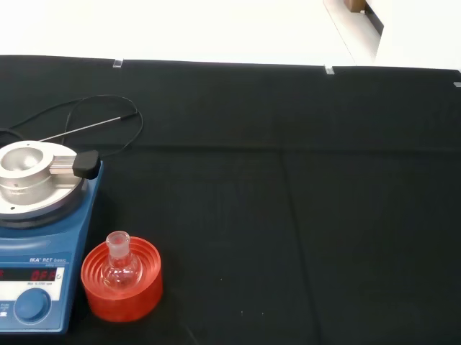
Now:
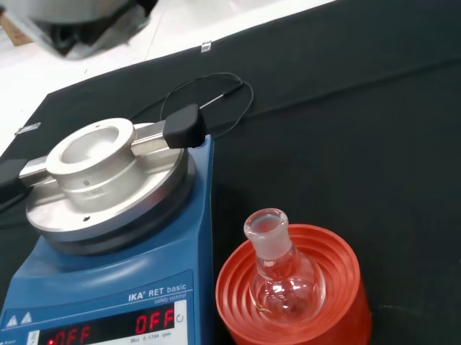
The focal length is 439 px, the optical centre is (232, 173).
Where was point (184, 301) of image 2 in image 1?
[63, 268]
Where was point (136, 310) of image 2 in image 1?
[33, 267]
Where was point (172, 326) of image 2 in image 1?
[53, 280]
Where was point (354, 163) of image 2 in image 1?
[187, 201]
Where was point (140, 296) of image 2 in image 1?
[37, 260]
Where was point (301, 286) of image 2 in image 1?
[129, 271]
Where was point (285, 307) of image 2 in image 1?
[118, 281]
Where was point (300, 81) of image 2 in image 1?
[176, 127]
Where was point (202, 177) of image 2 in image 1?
[90, 194]
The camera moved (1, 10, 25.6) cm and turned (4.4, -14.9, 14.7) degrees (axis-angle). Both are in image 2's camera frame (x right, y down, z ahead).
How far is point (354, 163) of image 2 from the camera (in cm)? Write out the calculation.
Same point in image 1: (187, 201)
Lens distortion: small
Corrected for the turn = (187, 201) rotated by (-4.4, 14.9, -14.7) degrees = (314, 231)
Disparity in y = 231 - 163 = 68 px
Pixels from centre = 231 - 173 = 58 px
Depth = (focal length * move down - pixels from centre * move ahead) / disparity = (439 * 10 - 58 * 25.6) / 68 = (4390 - 1484.8) / 68 = 2905.2 / 68 = 42.7 cm
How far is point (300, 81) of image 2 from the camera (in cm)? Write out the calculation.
Same point in image 1: (176, 127)
Lens distortion: small
Corrected for the turn = (176, 127) rotated by (-4.4, 14.9, -14.7) degrees = (284, 162)
Disparity in y = 162 - 81 = 81 px
Pixels from centre = 162 - 173 = -11 px
Depth = (focal length * move down - pixels from centre * move ahead) / disparity = (439 * 10 - (-11) * 25.6) / 81 = (4390 - (-281.6)) / 81 = 4671.6 / 81 = 57.7 cm
